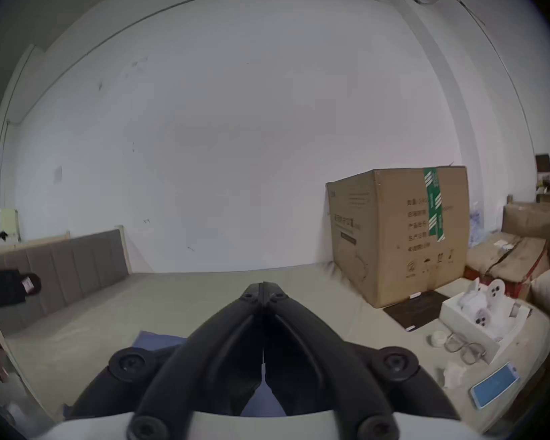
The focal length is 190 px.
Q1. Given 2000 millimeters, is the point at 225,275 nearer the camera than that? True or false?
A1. true

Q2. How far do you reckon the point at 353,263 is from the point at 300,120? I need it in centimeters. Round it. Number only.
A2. 91

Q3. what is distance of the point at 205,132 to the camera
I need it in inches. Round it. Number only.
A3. 44

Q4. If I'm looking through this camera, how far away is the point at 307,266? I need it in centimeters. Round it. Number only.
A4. 115

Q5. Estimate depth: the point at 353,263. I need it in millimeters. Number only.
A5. 831

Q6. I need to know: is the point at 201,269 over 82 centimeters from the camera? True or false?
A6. true

